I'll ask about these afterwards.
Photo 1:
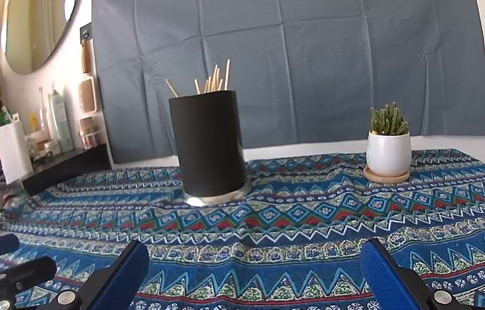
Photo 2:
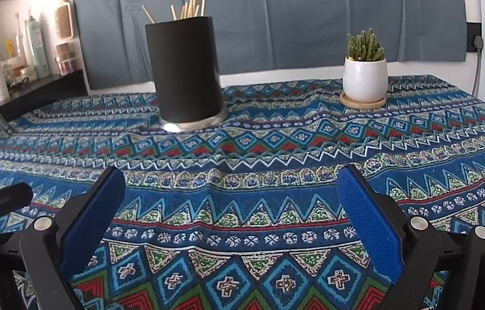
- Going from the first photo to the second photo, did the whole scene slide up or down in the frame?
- up
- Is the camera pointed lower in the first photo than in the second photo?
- no
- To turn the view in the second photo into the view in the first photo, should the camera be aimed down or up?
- up
